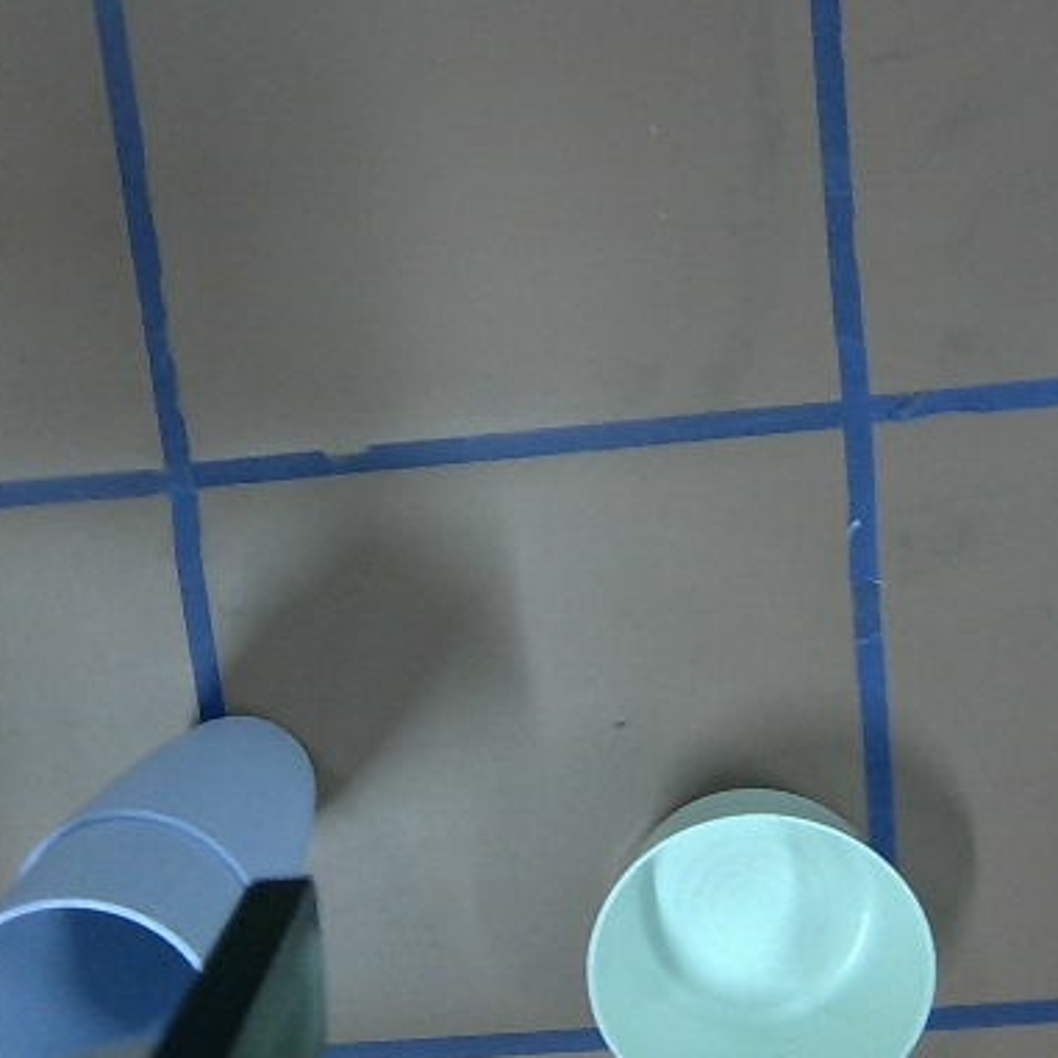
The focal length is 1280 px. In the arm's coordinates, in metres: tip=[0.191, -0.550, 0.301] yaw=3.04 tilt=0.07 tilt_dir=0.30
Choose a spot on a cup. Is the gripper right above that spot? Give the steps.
Cup: pixel (759, 964)
Where the gripper would land: (702, 496)
Offset right in the picture ≈ 0.021 m
Offset up in the picture ≈ -0.182 m
Picture right, in the arm's axes = (cos(yaw), sin(yaw)) = (cos(3.04), sin(3.04)) = (-0.995, 0.101)
Picture up, in the arm's axes = (-sin(yaw), cos(yaw)) = (-0.101, -0.995)
Move = offset right × picture right + offset up × picture up = 0.021 × (-0.995, 0.101) + (-0.182) × (-0.101, -0.995) = (-0.003, 0.183) m
New position = tip + move = (0.191, -0.550) + (-0.003, 0.183) = (0.188, -0.367) m
Length of the move = √((-0.003)² + 0.183²) = 0.183 m
Lined up (within 0.02 m)? 0.183 ≥ 0.02, so no
